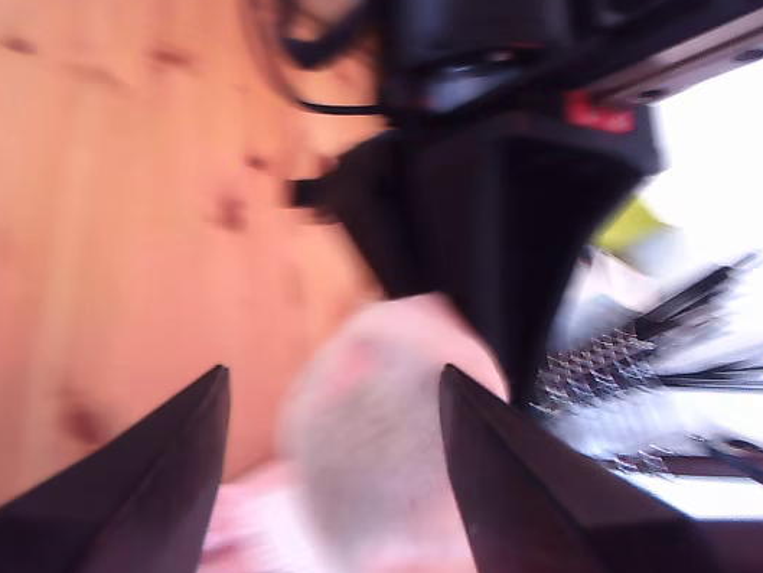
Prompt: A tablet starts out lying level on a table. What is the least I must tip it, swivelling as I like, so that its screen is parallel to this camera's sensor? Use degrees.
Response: 55 deg

